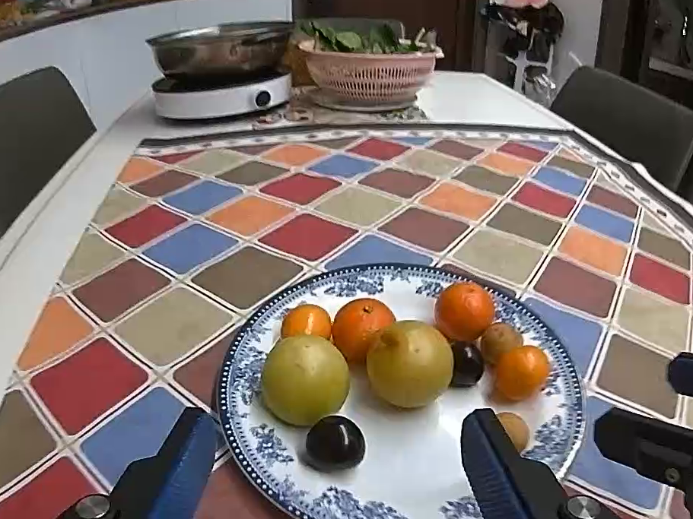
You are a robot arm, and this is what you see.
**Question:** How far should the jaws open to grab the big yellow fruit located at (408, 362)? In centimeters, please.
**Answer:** 4.7 cm.

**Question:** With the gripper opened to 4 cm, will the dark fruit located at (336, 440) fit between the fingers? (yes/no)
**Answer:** Yes.

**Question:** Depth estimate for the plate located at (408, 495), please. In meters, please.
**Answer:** 0.213 m.

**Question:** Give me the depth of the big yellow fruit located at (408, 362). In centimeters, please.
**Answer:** 23.7 cm.

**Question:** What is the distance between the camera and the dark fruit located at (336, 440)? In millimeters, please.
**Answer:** 220 mm.

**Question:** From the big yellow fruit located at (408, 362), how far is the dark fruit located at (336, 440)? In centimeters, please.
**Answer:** 5.5 cm.

